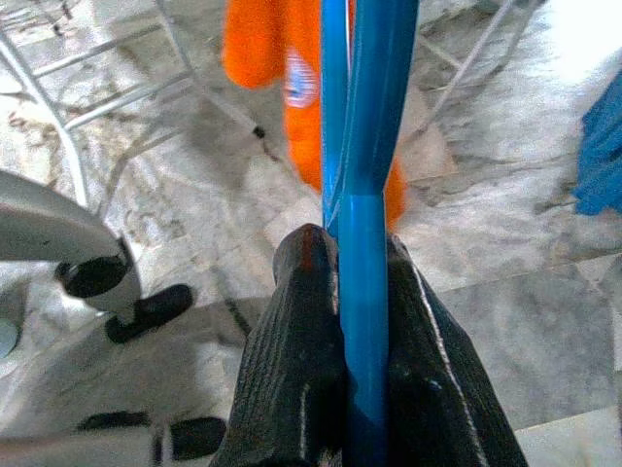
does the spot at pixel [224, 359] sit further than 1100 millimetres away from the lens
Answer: no
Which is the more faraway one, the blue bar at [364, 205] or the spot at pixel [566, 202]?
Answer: It's the spot at pixel [566, 202].
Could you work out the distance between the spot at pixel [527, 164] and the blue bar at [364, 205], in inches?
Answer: About 44.7 inches, straight-line.
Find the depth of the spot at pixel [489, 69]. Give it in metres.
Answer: I'd say 1.197 metres.
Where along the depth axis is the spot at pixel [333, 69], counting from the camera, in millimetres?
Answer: I'd estimate 114 millimetres.
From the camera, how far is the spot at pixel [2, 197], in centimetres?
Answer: Roughly 38.0 centimetres.
